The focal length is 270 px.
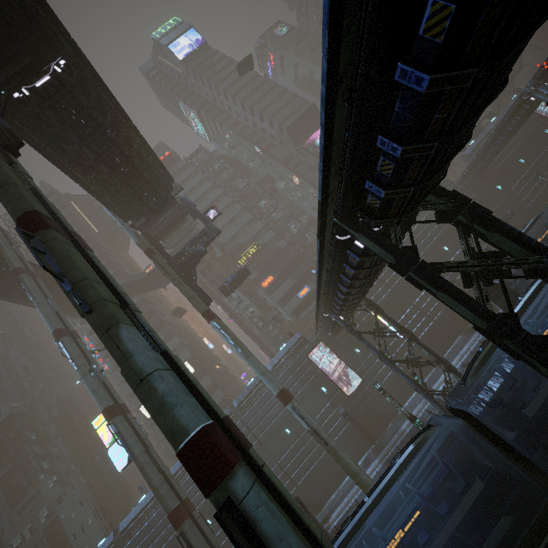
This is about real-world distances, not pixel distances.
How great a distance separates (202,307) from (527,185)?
44944 millimetres

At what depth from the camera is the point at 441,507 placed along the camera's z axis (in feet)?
29.2

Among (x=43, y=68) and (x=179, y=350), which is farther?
(x=179, y=350)

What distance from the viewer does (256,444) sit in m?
30.8

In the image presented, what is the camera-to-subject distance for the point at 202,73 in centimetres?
6675

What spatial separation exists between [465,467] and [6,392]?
230 ft

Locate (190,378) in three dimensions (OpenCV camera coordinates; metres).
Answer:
(-2.46, 3.09, 8.06)

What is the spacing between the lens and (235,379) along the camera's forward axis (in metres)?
57.6

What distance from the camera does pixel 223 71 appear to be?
66062 millimetres

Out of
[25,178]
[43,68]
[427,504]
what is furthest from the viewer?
[43,68]

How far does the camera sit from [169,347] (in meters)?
47.9

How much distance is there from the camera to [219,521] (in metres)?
4.85

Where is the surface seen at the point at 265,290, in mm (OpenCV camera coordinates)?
(-1553, 2885, 47344)

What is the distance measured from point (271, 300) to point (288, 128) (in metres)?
36.0

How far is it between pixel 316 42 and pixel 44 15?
286 ft

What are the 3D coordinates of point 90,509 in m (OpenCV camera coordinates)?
(-29.16, 37.31, 43.50)

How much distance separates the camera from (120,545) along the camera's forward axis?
29.6 m

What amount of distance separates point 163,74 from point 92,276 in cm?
9325

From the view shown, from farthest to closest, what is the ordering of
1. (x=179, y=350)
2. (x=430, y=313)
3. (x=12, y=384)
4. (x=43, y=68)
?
(x=12, y=384), (x=179, y=350), (x=430, y=313), (x=43, y=68)

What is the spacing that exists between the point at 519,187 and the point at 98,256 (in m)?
72.9

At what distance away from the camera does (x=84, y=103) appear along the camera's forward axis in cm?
1553

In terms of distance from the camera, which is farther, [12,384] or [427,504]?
[12,384]

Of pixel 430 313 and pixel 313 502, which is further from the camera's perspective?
pixel 430 313
